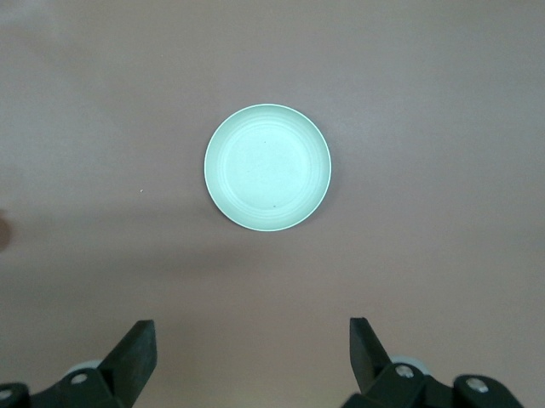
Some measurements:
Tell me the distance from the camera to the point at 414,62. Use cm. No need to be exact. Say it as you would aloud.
fifty-eight centimetres
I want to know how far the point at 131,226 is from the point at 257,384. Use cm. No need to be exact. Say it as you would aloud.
forty centimetres
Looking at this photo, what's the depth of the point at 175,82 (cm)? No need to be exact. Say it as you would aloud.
fifty-eight centimetres
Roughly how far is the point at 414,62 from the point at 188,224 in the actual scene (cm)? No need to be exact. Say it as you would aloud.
fifty centimetres
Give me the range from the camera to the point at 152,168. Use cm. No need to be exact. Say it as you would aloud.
sixty centimetres
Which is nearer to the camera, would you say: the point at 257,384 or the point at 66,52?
the point at 66,52
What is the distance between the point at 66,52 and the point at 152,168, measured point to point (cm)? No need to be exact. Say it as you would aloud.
twenty-five centimetres
